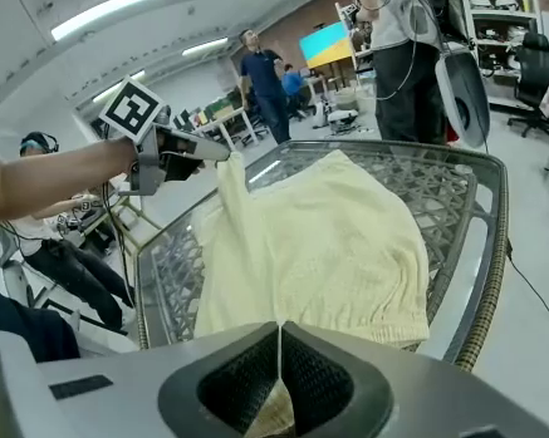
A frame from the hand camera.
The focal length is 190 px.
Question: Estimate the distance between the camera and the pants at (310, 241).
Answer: About 23.3 cm.

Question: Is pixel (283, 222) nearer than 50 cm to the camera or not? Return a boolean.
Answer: True

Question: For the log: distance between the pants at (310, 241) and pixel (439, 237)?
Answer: About 16.4 cm.

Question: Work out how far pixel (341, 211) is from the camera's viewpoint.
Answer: About 25.1 cm.

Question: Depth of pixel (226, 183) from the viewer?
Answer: About 29.3 cm.

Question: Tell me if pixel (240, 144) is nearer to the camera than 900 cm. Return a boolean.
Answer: True

